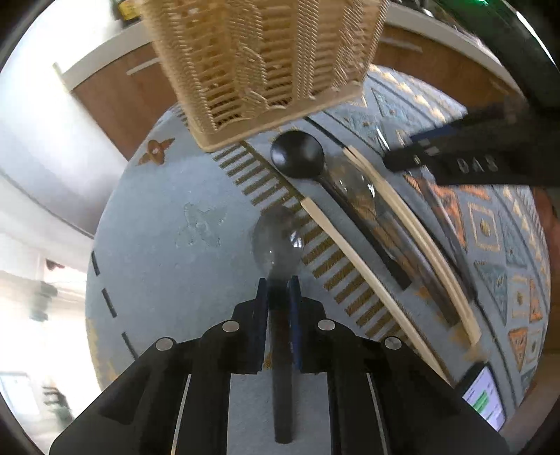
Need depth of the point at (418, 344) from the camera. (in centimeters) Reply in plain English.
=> The estimated depth of the point at (418, 344) from the camera is 11.0 centimeters.
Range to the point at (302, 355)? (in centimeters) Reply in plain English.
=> Looking through the camera, the point at (302, 355) is about 6.6 centimeters away.
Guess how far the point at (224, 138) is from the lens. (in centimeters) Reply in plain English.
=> The camera is separated from the point at (224, 138) by 16.1 centimeters.
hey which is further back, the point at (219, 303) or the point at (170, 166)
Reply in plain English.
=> From the camera's viewpoint, the farther of the point at (219, 303) and the point at (170, 166) is the point at (170, 166).
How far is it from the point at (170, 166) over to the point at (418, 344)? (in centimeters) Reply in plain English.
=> In the real scene, the point at (170, 166) and the point at (418, 344) are separated by 23.7 centimeters, point to point.
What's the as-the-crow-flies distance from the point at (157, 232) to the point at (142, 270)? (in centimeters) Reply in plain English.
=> The direct distance between the point at (157, 232) and the point at (142, 270) works out to 3.2 centimeters.
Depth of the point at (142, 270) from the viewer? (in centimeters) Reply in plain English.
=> The image puts the point at (142, 270) at a depth of 13.5 centimeters.
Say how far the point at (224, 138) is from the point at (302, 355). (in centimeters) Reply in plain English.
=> Measured point to point, the point at (224, 138) and the point at (302, 355) are 16.2 centimeters apart.
